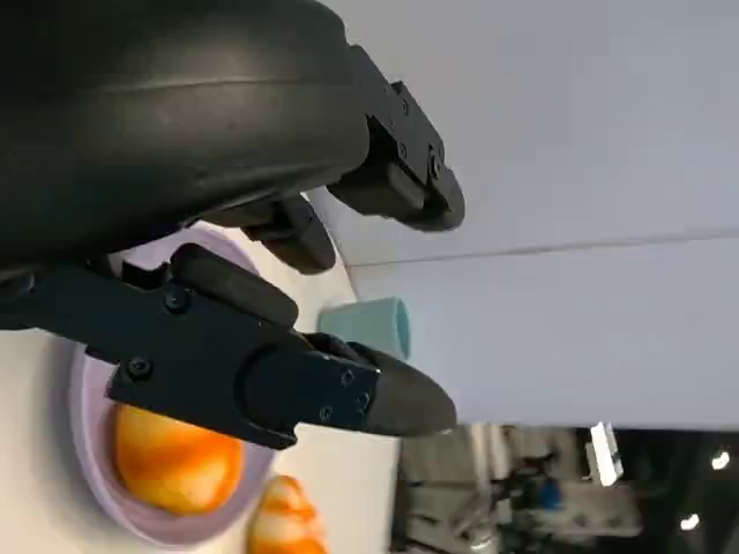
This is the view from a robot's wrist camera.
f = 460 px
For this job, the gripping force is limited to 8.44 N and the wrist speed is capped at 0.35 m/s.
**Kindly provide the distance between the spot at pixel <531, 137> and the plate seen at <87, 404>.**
Around 44.5 centimetres

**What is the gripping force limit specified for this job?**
8.44 N.

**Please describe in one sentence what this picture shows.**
A black robotic gripper is positioned over a pale table holding a purple dish with an orange and cream bread-like item, a similar item beside it, and a teal cup near a white wall, with a blurred room in the background.

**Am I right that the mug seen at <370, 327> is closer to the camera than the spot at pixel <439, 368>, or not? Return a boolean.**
True

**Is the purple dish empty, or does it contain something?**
The purple dish contains something.

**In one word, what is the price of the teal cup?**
Unknown.

